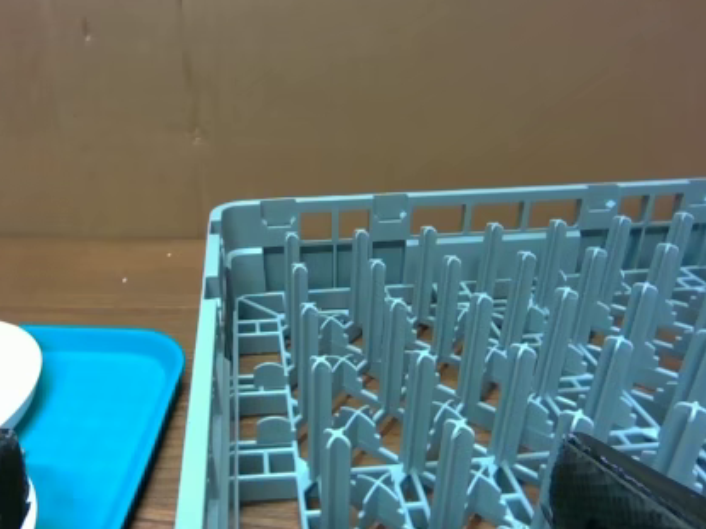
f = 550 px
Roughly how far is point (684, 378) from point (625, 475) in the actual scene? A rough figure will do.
Close to 29 centimetres.

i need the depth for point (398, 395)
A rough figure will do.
It's about 35 centimetres away.

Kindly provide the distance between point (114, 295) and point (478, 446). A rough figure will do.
It's about 35 centimetres.

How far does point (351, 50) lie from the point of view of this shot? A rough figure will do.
Roughly 54 centimetres from the viewpoint.

